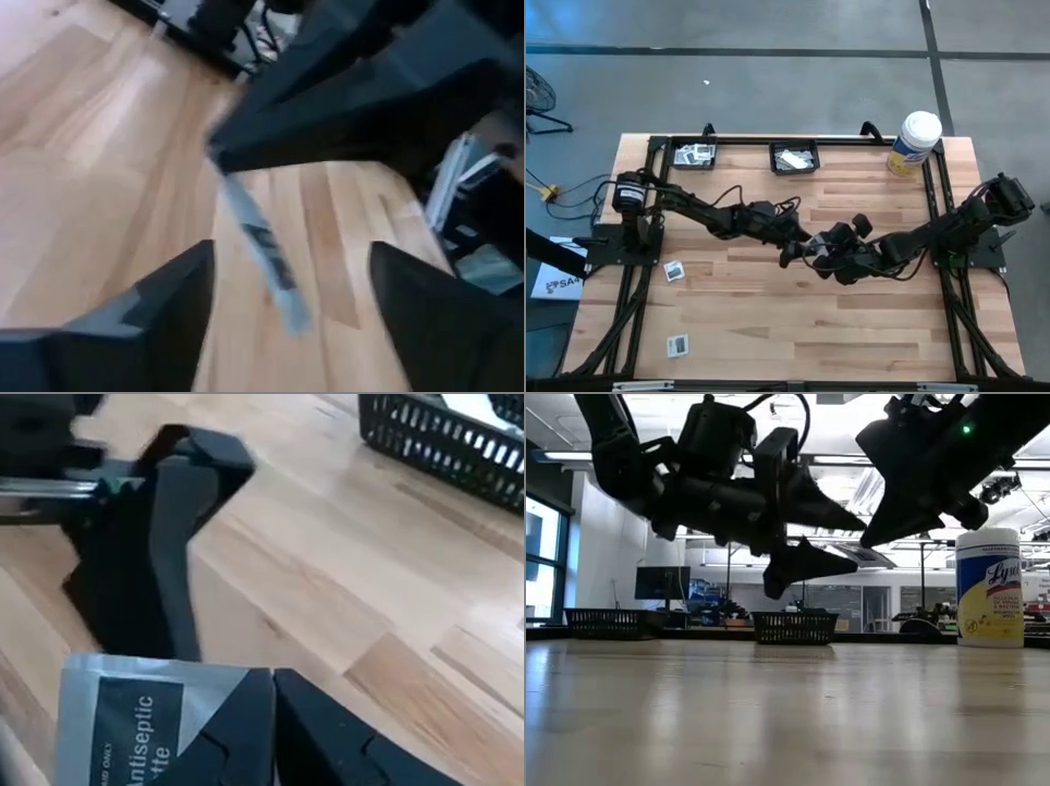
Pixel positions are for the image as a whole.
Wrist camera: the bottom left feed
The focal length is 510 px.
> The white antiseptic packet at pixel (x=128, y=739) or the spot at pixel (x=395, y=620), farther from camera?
The spot at pixel (x=395, y=620) is further.
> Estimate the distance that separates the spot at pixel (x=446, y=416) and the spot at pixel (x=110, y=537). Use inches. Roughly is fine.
Best guess: 9 inches.
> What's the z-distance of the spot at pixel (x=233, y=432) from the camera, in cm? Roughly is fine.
Estimated at 37 centimetres.
